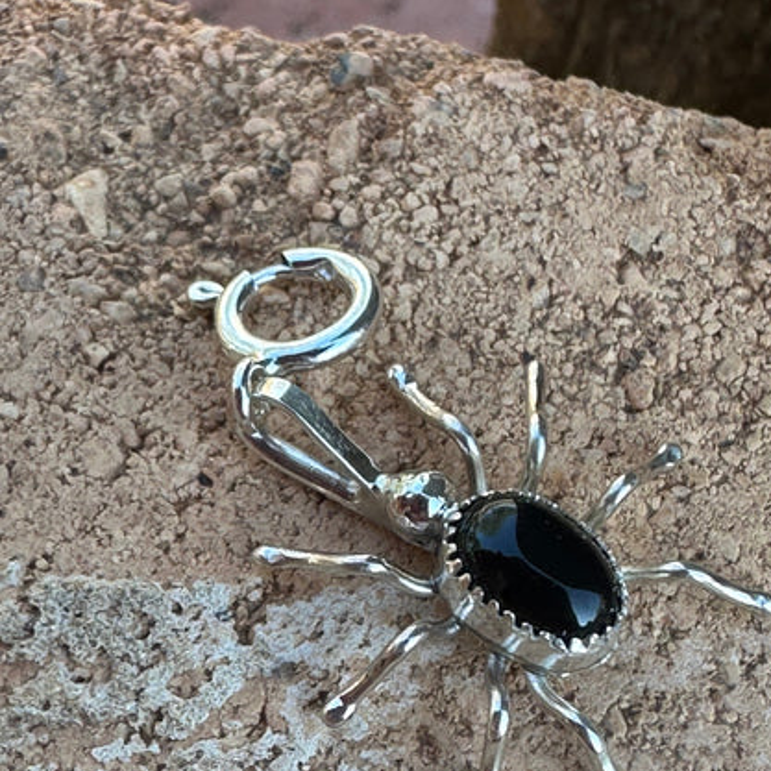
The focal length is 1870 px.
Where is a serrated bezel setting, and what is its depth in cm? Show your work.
Position in the image: (507, 620)
Opposite edges: (444, 538), (607, 657)
Size in the image = √((607 − 444)² + (657 − 538)²) = 202 px
Real size ≈ 1.1 cm
Distance from the camera = focal length × real size ÷ size in the image = 1870 × 1.1 ÷ 202 = 10.2 cm
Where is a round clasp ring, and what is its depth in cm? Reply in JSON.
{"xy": [311, 342], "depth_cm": 10.4}
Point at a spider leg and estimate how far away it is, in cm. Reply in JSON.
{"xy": [346, 568], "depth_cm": 9.9}
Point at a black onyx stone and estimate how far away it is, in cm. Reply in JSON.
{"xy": [538, 564], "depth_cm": 9.9}
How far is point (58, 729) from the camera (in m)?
0.097
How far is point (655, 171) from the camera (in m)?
0.112
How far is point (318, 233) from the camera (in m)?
0.109
